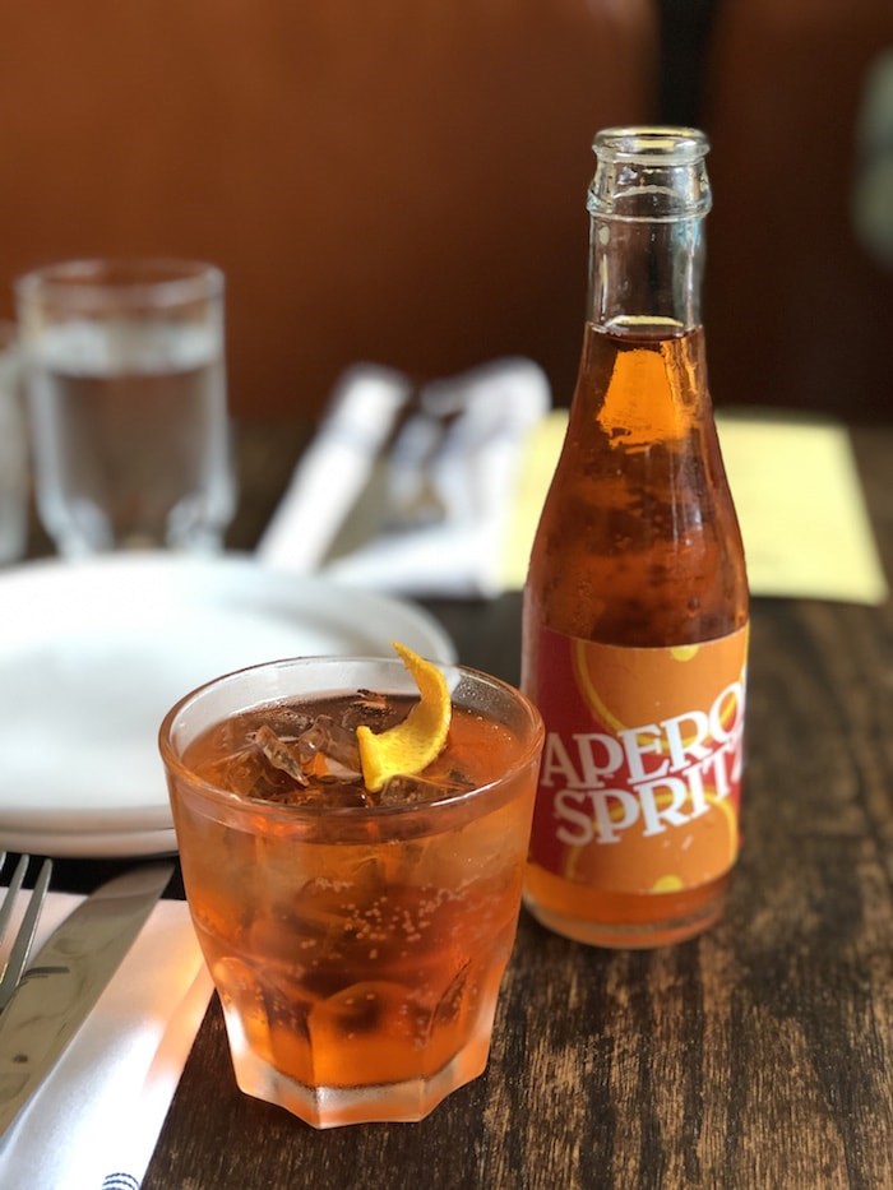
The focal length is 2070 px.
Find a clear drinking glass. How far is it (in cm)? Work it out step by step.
Location: (351, 892)
Edges: (328, 658), (378, 1117)
Apparent size = sqrt((378 - 328)^2 + (1117 - 658)^2) = 462 px
True size ≈ 10.3 cm
Depth = focal length * true size / apparent size = 2070 * 10.3 / 462 = 46.1 cm
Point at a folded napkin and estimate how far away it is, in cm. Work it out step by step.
Location: (411, 481)
Edges: (278, 568), (546, 381)
Apparent size = sqrt((546 - 278)^2 + (568 - 381)^2) = 327 px
True size ≈ 13.5 cm
Depth = focal length * true size / apparent size = 2070 * 13.5 / 327 = 85.5 cm
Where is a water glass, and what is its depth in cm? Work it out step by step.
Location: (128, 404)
Edges: (112, 262), (143, 547)
Apparent size = sqrt((143 - 112)^2 + (547 - 262)^2) = 287 px
True size ≈ 10.9 cm
Depth = focal length * true size / apparent size = 2070 * 10.9 / 287 = 78.6 cm
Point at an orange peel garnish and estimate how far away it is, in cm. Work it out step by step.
Location: (411, 730)
Edges: (375, 792), (438, 668)
Apparent size = sqrt((438 - 375)^2 + (792 - 668)^2) = 139 px
True size ≈ 3.2 cm
Depth = focal length * true size / apparent size = 2070 * 3.2 / 139 = 47.7 cm
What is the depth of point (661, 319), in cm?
50.3
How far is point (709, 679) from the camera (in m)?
0.504
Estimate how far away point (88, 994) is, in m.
0.479
